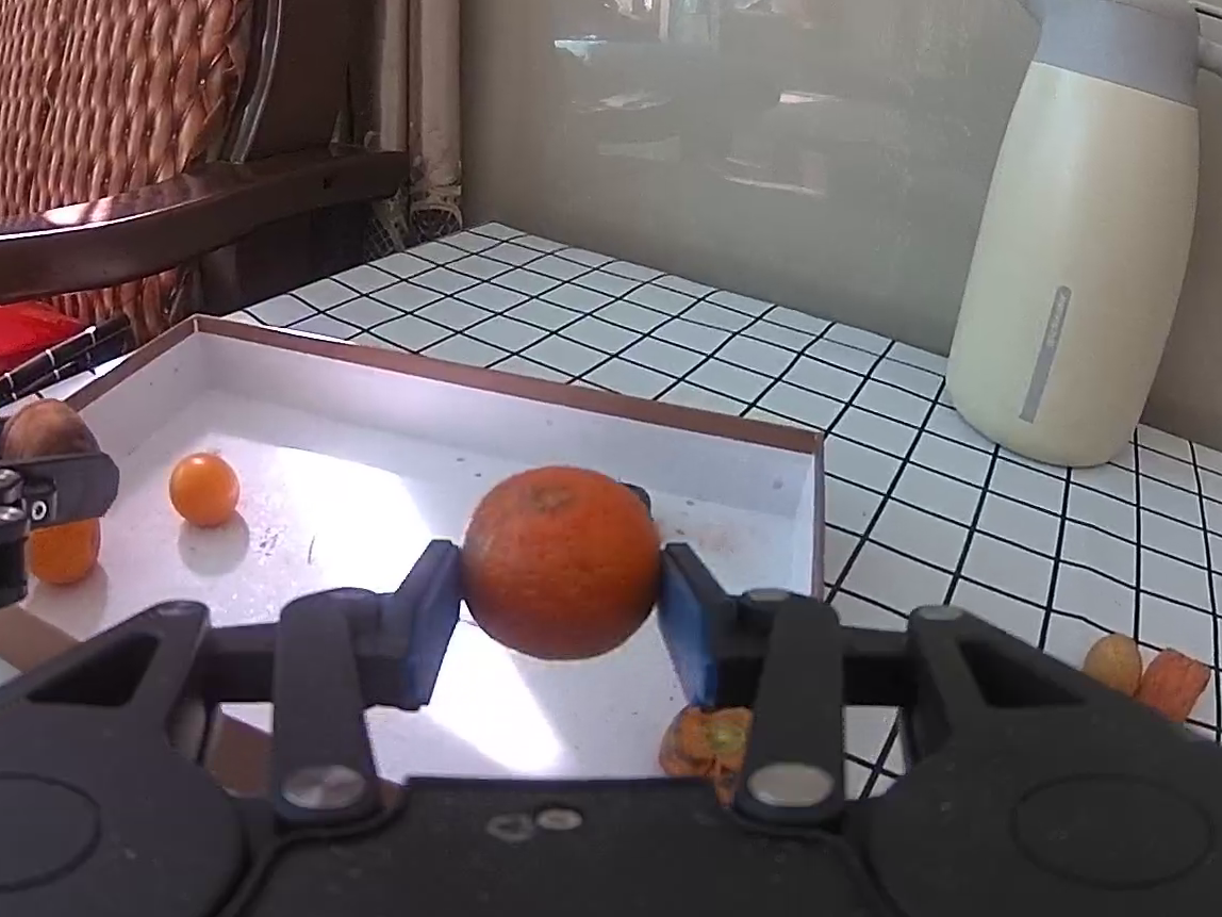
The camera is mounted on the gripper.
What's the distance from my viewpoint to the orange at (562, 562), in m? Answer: Approximately 0.128 m.
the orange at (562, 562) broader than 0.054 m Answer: No
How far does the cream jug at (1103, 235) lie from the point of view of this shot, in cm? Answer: Around 33.4 cm.
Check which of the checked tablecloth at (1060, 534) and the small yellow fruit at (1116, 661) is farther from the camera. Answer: Farther: the checked tablecloth
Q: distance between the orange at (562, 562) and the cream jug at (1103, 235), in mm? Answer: They're about 360 mm apart.
